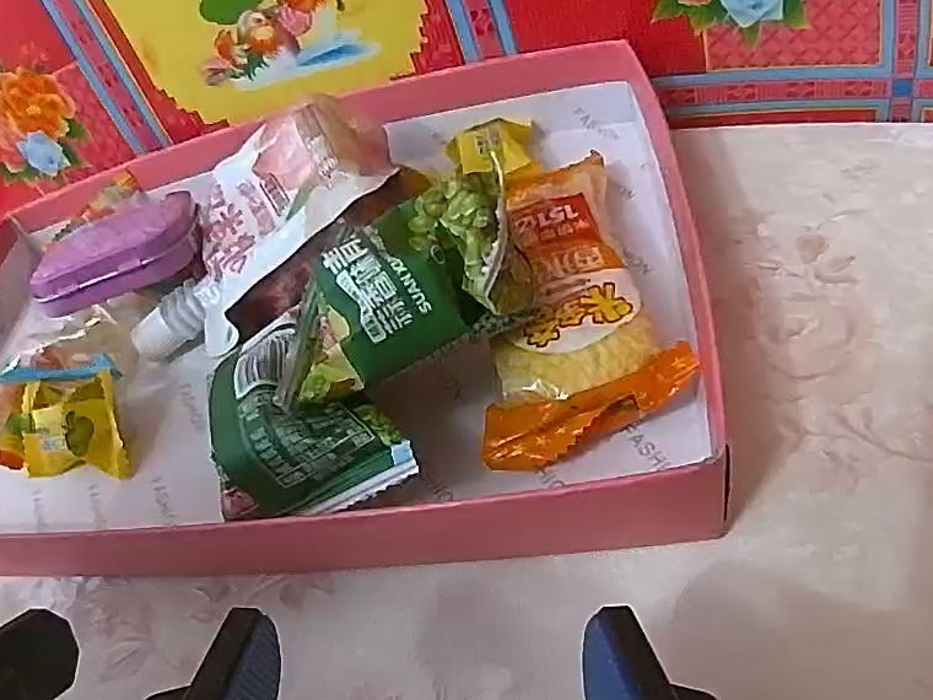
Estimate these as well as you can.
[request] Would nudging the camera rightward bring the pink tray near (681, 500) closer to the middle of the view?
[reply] Yes
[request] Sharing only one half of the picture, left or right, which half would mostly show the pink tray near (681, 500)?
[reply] Right
